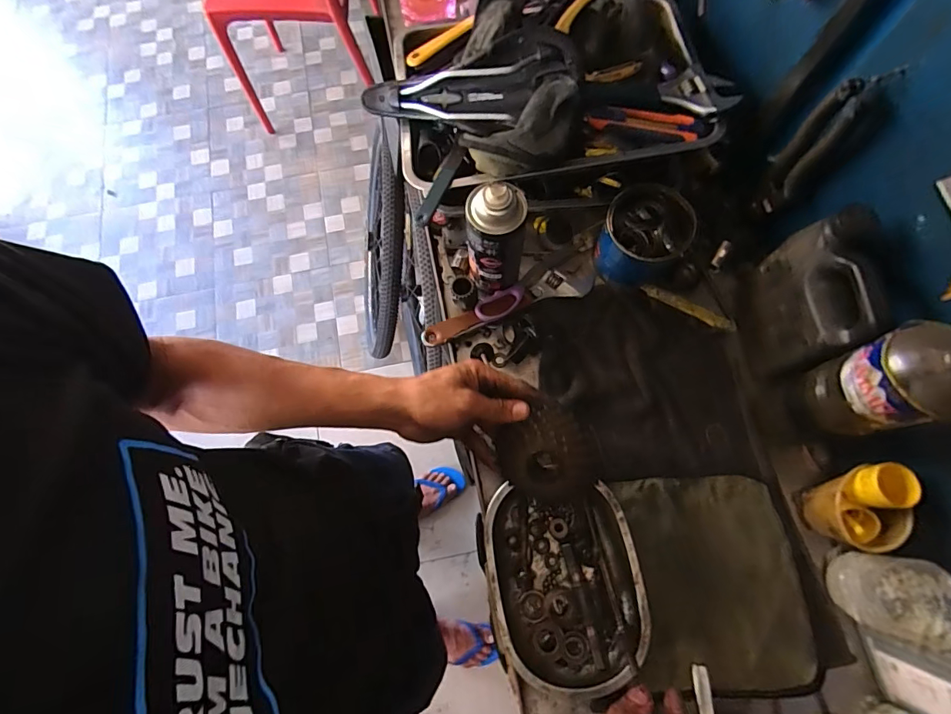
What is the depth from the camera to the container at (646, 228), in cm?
56.2
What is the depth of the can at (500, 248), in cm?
52.4
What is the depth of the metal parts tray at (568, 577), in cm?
49.0
